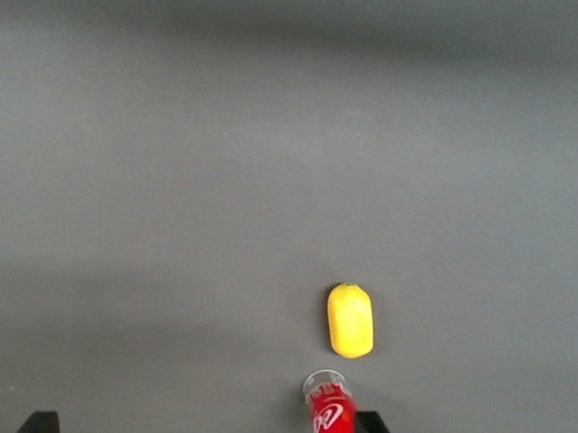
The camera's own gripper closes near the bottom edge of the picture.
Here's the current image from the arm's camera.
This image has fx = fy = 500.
If we only count the gripper's forward direction, how far is the bottle from the fingertips?
~35.0 centimetres
does the tool need to go right to center on the bottle
Yes
